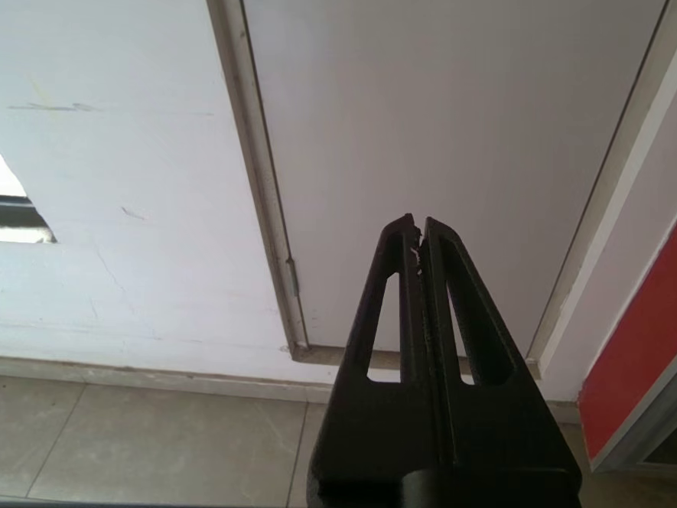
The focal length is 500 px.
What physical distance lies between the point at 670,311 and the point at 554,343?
0.983 ft

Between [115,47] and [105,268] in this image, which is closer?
[115,47]

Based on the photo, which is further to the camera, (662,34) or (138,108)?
(138,108)

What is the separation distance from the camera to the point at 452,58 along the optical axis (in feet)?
2.02

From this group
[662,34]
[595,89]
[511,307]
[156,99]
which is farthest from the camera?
[511,307]

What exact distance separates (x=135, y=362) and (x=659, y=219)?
116.1cm

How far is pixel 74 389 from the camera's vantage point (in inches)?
52.25

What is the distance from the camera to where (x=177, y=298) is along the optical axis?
1.03 metres

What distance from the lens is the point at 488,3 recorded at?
560mm

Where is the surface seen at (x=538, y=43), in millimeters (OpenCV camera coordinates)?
(242, -255, 584)

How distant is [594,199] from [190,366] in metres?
0.96

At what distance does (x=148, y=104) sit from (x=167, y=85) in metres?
0.04

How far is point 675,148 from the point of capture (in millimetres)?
622

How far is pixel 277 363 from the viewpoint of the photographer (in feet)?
3.83

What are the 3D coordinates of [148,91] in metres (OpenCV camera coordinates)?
(-0.253, -0.219, 0.685)

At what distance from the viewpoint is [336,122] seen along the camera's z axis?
70.7 centimetres

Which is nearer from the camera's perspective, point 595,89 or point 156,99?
point 595,89

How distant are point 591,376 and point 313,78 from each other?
797 mm

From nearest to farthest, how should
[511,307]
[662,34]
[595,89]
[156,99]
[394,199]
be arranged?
1. [662,34]
2. [595,89]
3. [156,99]
4. [394,199]
5. [511,307]

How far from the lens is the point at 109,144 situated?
761 mm

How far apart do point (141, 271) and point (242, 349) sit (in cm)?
29.0

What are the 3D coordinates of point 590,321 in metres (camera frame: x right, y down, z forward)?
(0.471, 0.126, 0.897)

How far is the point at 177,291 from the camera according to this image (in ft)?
3.31
